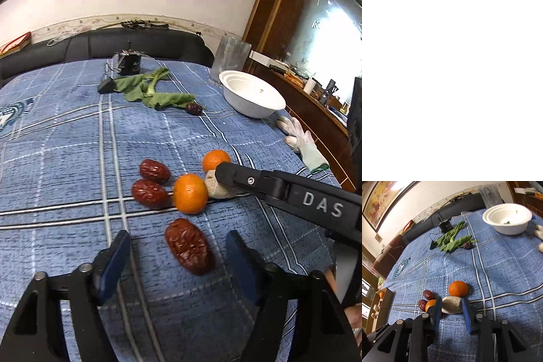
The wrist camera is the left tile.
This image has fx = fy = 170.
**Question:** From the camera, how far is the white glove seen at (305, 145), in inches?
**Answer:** Approximately 10.2 in.

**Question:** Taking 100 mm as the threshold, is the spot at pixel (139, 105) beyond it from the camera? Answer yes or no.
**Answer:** Yes.

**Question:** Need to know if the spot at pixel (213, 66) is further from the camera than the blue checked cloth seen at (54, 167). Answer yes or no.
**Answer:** Yes.

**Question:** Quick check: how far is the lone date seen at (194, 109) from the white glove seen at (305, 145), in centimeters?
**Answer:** Approximately 22.0 cm.

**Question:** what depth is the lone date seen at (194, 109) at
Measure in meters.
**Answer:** Approximately 0.251 m.

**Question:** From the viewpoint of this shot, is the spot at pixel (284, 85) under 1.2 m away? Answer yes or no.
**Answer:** Yes.

